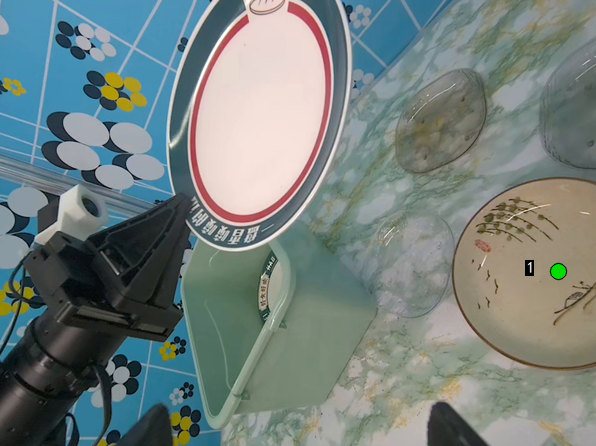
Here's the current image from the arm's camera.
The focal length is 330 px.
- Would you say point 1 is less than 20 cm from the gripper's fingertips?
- No.
